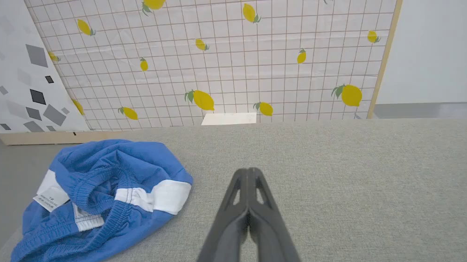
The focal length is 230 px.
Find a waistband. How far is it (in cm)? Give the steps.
Position in the image: (96, 186)
Edges: (22, 233), (177, 159)
Apparent size = sqrt((177 - 22)^2 + (233 - 159)^2) = 172 px
Physical size: about 18.8 cm
Distance = focal length * physical size / apparent size = 230 * 18.8 / 172 = 25.1 cm
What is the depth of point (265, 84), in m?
0.876
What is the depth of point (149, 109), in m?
0.981
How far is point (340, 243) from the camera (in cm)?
22.2
